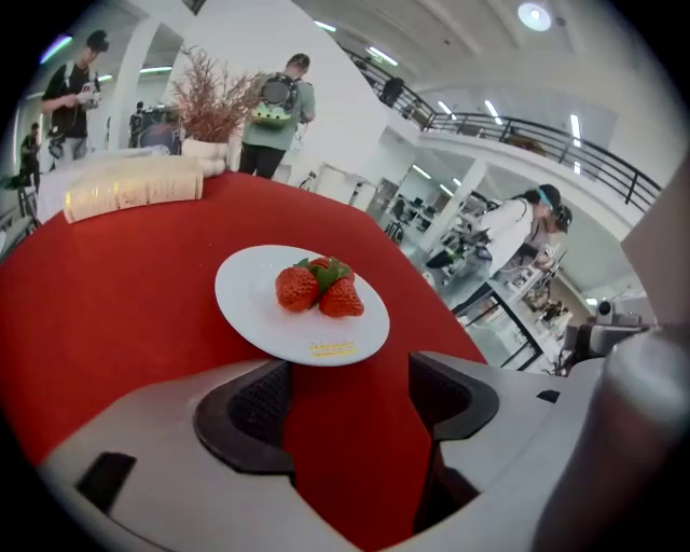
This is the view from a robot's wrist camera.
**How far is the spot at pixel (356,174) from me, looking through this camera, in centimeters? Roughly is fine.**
270cm

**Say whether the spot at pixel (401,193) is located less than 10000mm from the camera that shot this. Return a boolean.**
True

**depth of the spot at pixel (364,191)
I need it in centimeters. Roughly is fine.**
287cm

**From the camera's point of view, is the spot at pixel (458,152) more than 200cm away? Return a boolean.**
True

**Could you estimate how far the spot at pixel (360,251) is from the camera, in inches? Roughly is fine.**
11in

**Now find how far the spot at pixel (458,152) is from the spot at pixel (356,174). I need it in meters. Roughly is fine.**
2.45m

